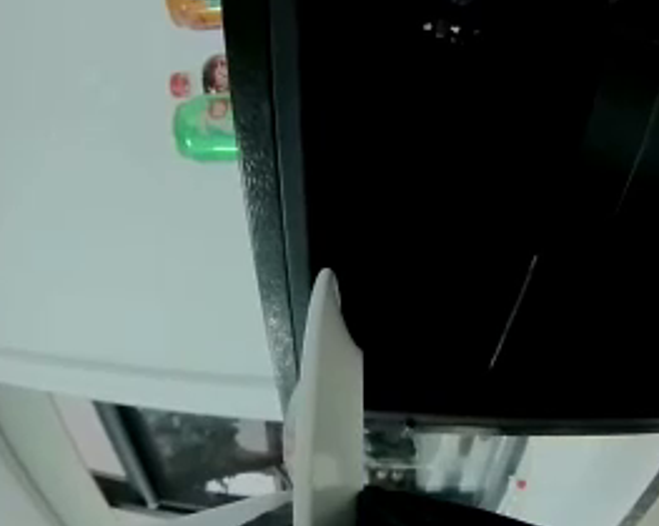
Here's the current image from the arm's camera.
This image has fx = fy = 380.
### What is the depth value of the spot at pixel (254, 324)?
70.1 centimetres.

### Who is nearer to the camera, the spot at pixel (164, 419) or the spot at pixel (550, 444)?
The spot at pixel (550, 444).

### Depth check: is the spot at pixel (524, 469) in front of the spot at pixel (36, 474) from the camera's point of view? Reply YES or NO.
YES.

